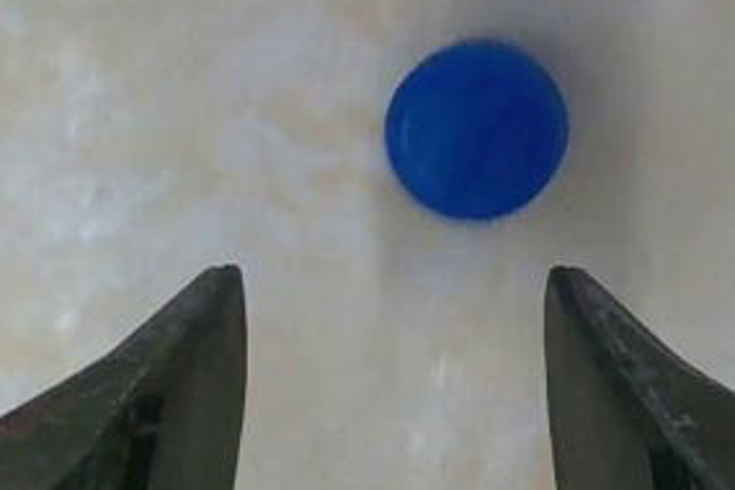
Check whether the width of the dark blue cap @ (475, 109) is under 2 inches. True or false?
True.
